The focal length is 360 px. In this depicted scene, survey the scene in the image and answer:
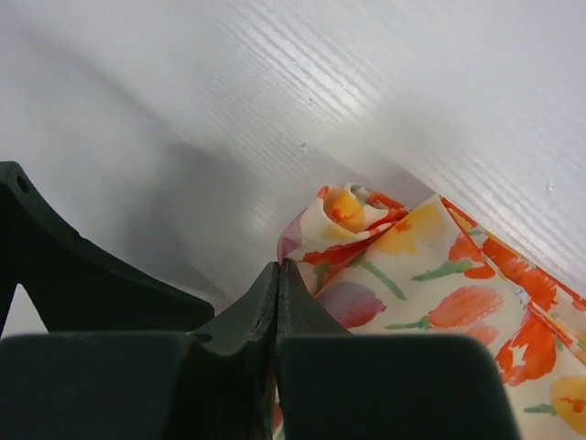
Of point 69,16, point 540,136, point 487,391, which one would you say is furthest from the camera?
point 69,16

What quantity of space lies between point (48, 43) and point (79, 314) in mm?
152

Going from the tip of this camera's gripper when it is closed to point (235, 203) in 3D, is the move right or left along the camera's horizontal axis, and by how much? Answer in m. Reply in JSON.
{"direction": "left", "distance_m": 0.028}

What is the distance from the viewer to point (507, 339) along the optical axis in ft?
0.563

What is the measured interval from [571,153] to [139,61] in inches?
8.60

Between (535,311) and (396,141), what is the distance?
10.5cm

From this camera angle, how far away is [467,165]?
17.2 cm

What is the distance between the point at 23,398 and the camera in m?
0.030

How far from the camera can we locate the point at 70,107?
0.208 meters

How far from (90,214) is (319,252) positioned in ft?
0.508

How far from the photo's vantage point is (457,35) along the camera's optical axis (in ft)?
0.524

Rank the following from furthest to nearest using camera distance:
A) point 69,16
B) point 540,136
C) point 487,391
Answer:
point 69,16 > point 540,136 > point 487,391

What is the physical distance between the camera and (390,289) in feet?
0.544

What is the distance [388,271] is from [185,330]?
114 millimetres

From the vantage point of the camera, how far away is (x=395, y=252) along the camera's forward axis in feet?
0.539

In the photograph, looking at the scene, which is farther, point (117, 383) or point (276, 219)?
point (276, 219)

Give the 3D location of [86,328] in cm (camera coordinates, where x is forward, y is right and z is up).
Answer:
(17.3, -10.1, -5.1)

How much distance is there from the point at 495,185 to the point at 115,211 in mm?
211

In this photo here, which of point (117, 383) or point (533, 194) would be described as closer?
point (117, 383)

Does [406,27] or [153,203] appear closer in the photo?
[406,27]

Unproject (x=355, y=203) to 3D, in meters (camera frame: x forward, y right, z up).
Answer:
(0.158, 0.027, 0.009)

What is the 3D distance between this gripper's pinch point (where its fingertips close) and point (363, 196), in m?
0.051

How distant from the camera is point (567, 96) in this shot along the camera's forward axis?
0.515 ft

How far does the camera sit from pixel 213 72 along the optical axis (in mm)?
186

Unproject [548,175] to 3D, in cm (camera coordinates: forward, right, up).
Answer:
(16.6, 11.8, 2.2)

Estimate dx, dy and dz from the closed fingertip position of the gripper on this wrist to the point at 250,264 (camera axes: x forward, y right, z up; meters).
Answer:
(0.061, -0.020, -0.005)

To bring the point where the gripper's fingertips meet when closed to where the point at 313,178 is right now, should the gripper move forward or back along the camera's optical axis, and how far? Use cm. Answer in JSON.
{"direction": "forward", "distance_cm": 4.0}
